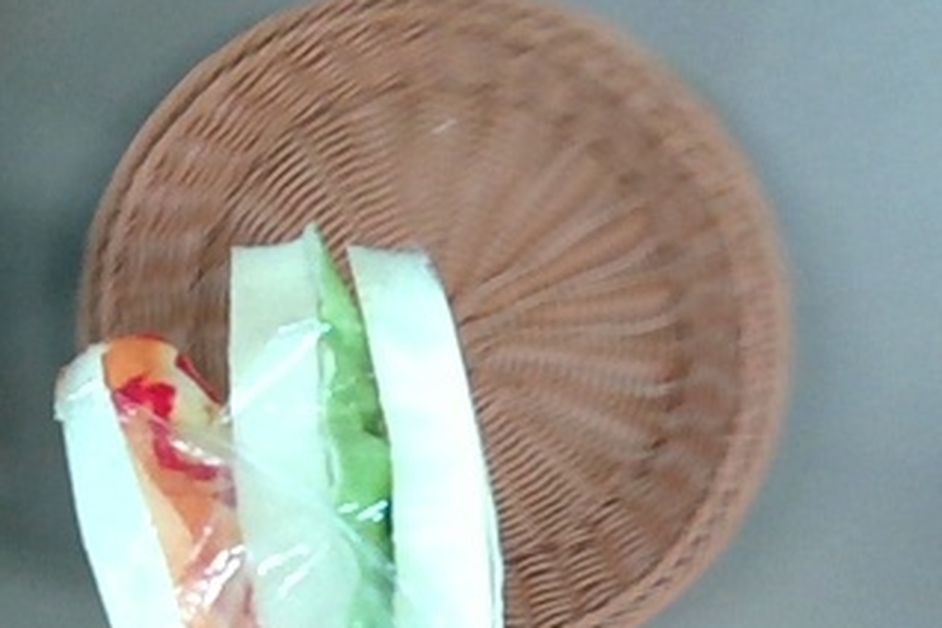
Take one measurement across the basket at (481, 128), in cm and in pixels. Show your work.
Real size ≈ 28.4 cm
Opposite edges: (199, 69), (751, 498)
Apparent size = √((751 − 199)² + (498 − 69)²) = 699 px
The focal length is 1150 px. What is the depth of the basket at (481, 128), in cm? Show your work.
Distance = focal length × real size / apparent size = 1150 × 28.4 / 699 = 46.7 cm
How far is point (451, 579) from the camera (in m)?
0.13
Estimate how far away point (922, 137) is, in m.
0.48
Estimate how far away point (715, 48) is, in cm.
47.9
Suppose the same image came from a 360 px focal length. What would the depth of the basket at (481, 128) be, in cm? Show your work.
Distance = focal length × real size / apparent size = 360 × 28.4 / 699 = 14.6 cm
